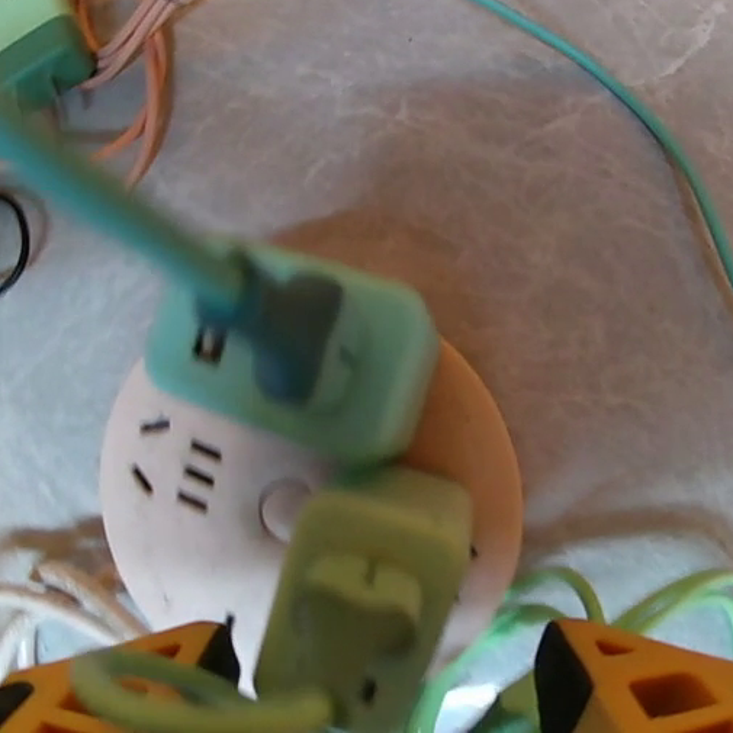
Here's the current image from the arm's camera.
Operator: For reaching the teal plug located at (x=293, y=351), does the paler green plug located at (x=366, y=591) go up or down in the picture?
Robot: Up
Operator: gripper close to the teal plug located at (x=293, y=351): should it move right or left to back off?
Robot: Right
